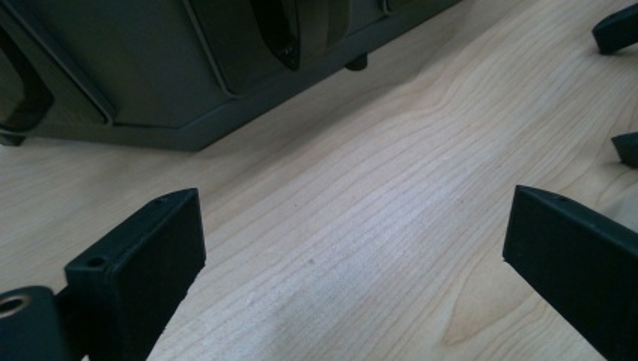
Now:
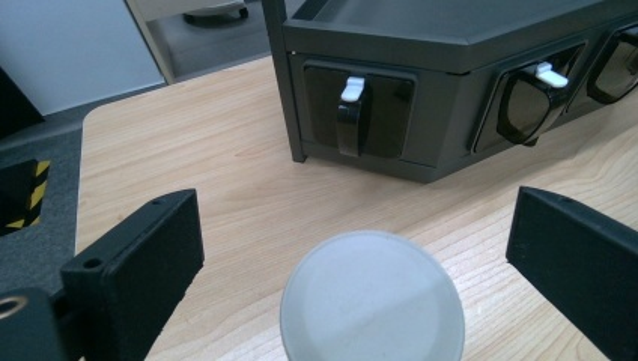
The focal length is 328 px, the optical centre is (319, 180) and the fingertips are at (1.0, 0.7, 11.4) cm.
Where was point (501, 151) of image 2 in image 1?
[315, 83]
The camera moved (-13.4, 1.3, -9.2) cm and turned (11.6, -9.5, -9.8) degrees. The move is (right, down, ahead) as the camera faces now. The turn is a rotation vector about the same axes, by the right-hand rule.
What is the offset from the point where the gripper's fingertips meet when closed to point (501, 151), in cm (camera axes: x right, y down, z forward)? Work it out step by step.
Same point in image 1: (315, 83)
Lens distortion: small
Corrected for the turn = (315, 83) rotated by (-11.6, 9.5, 9.8) degrees = (380, 156)
Disparity in x = 380 − 501 = -121 px
Pixels from centre = 380 − 319 = 61 px
Depth = (focal length × move right − pixels from centre × move ahead) ÷ disparity = (328 × (-13.4) − 61 × (-9.2)) ÷ (-121) = (-4395.2 − (-561.2)) ÷ (-121) = -3834 ÷ (-121) = 31.7 cm
Right of the camera ≈ 17.8 cm
Down from the camera ≈ -2.9 cm
Offset = (right, down, depth) − fingertips = (17.8, -2.9, 31.7) − (1.0, 0.7, 11.4) = (16.8, -3.6, 20.3) cm
Between the fingers? no
